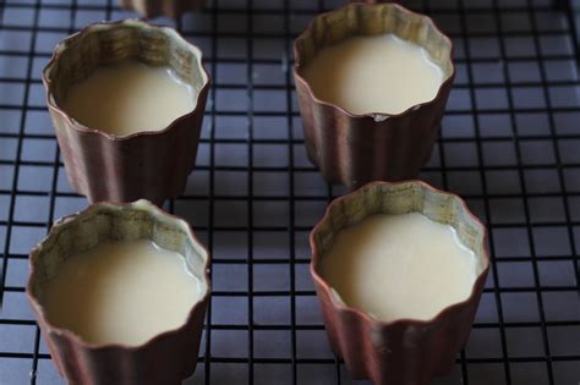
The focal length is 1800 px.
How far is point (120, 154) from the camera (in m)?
0.563
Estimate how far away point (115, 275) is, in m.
0.557
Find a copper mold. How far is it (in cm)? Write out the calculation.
Pixel: (138, 149)
Endpoints: (116, 22), (133, 198)
Span in pixels = √((133 - 116)² + (198 - 22)²) = 177 px
Real span ≈ 5.7 cm
Depth = focal length · real span / span in pixels = 1800 · 5.7 / 177 = 58.0 cm
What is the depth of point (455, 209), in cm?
56.3
